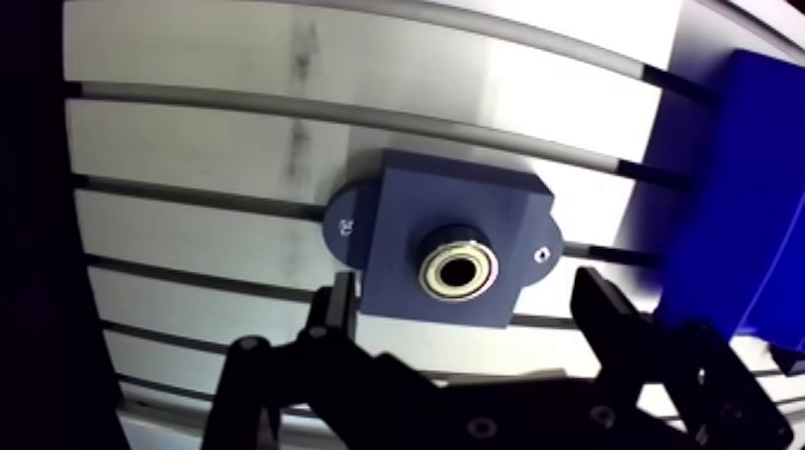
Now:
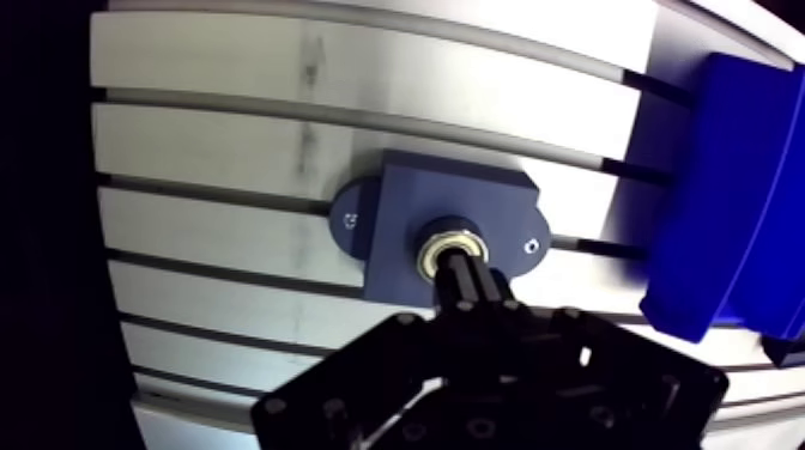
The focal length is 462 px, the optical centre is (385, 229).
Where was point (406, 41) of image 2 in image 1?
[409, 30]
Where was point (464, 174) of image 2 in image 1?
[472, 177]
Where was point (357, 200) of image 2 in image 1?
[354, 205]
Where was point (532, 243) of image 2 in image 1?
[542, 251]
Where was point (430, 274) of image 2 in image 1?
[434, 287]
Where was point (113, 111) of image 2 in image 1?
[89, 108]
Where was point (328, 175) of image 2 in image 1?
[322, 177]
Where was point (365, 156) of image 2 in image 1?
[363, 156]
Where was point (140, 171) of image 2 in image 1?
[119, 173]
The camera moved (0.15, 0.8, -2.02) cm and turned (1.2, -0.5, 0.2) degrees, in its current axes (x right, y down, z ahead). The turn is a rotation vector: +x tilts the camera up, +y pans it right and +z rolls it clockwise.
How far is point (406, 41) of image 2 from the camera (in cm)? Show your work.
In image 1: (409, 30)
Lens distortion: too large to triangulate
Depth by eye ≈ 20.0 cm
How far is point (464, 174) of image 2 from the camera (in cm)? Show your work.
In image 1: (472, 177)
Lens distortion: small
With the camera's turn undone = (472, 177) rotated by (-1.2, 0.5, -0.2) degrees = (476, 186)
Shift in x = 476 - 464 = 12 px
Pixels from centre = 476 - 385 = 91 px
Depth = (focal length * move right - pixels from centre * move ahead) / shift = (462 * 0.15 - 91 * (-2.02)) / 12 = (69.3 - (-183.82)) / 12 = 253.12 / 12 = 21.1 cm
